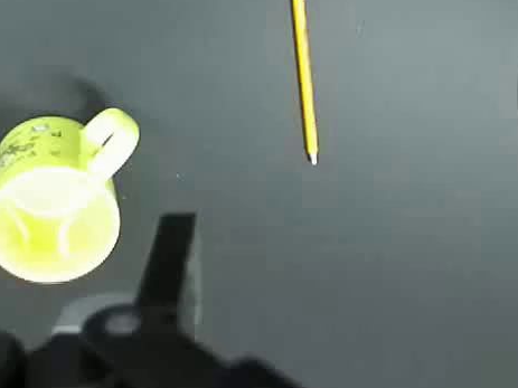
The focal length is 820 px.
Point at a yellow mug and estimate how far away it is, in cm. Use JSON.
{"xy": [49, 214], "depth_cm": 60.8}
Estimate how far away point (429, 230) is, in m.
0.734
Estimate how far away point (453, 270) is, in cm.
75.8
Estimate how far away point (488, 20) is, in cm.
66.5
